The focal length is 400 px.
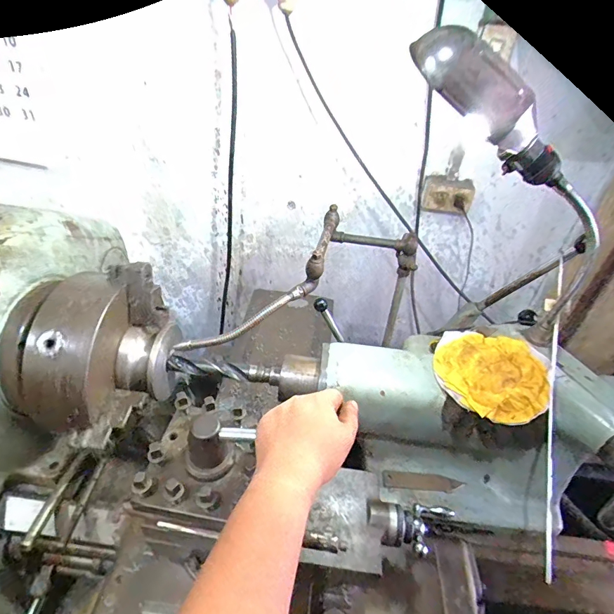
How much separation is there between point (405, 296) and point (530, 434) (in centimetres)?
70.3

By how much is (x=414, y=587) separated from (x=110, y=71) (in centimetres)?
121.7

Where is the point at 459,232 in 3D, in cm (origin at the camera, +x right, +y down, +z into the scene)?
(42.5, -20.9, 110.4)

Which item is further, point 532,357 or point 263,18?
point 263,18

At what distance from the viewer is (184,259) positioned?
4.204ft

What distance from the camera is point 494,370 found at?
0.59 meters

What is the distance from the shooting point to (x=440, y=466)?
68.4 cm

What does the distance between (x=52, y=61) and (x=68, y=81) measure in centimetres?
4.7

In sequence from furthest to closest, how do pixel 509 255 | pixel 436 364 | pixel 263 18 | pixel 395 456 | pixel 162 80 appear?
pixel 509 255
pixel 162 80
pixel 263 18
pixel 395 456
pixel 436 364

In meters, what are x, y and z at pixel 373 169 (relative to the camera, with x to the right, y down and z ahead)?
(0.172, -0.355, 1.022)

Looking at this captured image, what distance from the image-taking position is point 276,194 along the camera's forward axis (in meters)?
1.11

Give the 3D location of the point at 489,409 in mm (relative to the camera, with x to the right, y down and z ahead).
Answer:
(257, 145, 558)

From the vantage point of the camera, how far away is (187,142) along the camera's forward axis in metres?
1.05

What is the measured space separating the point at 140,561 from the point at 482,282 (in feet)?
3.69

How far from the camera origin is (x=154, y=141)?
3.428ft

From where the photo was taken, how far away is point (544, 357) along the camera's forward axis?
59.0 cm

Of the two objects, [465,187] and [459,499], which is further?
[465,187]

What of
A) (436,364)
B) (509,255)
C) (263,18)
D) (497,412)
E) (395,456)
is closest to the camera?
(497,412)

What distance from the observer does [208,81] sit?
0.95m

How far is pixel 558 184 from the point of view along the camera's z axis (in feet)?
1.41

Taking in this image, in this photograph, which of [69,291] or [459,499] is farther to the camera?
[459,499]

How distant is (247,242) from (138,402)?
0.72 meters

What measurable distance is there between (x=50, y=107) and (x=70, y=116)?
0.05 meters
